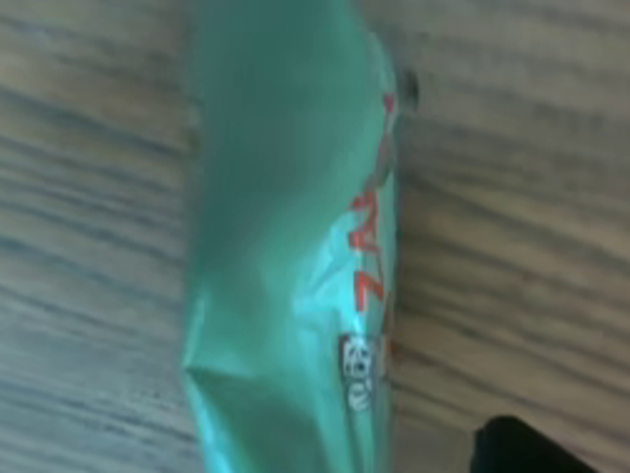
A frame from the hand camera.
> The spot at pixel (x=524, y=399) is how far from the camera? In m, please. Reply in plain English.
The distance between the lens and the spot at pixel (x=524, y=399) is 0.185 m.
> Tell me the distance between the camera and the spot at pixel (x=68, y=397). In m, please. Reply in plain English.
The spot at pixel (x=68, y=397) appears at a camera distance of 0.176 m.
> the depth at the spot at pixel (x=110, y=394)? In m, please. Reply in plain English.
From where the picture was taken, the spot at pixel (x=110, y=394) is about 0.177 m away.
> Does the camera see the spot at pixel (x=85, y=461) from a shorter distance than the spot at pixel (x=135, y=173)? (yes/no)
No
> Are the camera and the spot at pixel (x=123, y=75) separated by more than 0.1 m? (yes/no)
Yes
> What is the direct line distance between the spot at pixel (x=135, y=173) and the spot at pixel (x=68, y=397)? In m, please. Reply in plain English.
Measured in 3D, the distance from the spot at pixel (x=135, y=173) to the spot at pixel (x=68, y=397) is 0.055 m.
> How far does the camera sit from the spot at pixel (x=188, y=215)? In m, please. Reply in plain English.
The estimated depth of the spot at pixel (x=188, y=215) from the camera is 0.162 m.
